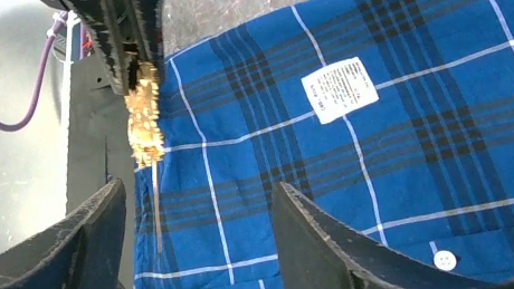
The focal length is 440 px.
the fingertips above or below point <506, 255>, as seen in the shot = above
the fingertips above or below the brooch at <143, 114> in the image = below
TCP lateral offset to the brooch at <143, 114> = 0.7 in to the left
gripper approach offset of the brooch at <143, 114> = 0.7 in
